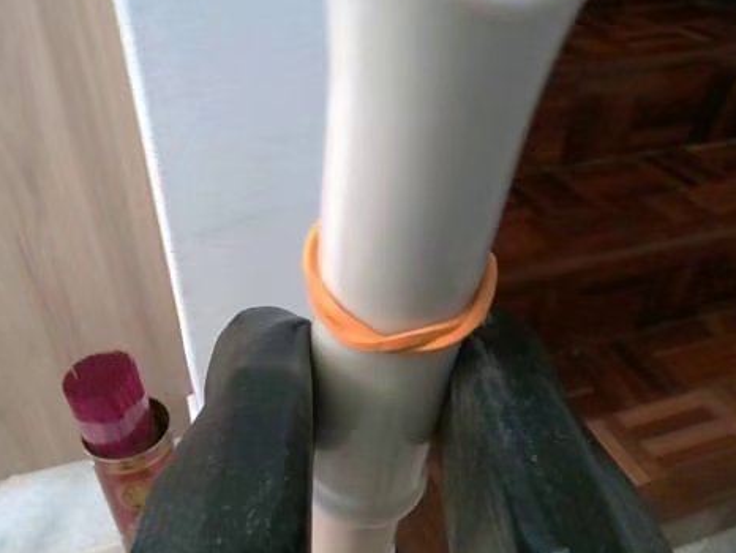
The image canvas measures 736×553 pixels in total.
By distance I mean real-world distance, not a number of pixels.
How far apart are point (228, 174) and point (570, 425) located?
11.01 inches

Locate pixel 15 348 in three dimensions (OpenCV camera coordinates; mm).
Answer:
(-494, 100, 867)

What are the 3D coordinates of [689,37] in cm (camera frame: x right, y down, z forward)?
(51.1, -38.2, 107.9)

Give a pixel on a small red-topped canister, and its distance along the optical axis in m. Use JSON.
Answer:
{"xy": [119, 428], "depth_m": 0.739}

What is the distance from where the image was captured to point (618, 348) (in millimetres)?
956

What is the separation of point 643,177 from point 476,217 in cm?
106.7

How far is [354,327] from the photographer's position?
0.073 m

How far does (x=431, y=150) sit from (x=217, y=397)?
35 mm

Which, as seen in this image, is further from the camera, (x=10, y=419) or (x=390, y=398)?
(x=10, y=419)

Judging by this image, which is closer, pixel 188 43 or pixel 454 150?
pixel 454 150

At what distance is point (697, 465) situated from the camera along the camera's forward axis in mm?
824

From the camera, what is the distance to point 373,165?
0.063 m

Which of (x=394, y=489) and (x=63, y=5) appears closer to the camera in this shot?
(x=394, y=489)

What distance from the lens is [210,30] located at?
0.922ft

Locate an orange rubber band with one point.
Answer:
(398,340)

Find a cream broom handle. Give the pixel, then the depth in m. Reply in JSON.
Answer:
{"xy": [400, 270], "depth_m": 0.068}

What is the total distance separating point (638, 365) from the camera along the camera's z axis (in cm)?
93.2

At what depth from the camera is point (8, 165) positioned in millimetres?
736

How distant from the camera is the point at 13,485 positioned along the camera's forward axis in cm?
98.8

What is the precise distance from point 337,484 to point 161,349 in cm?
90.7
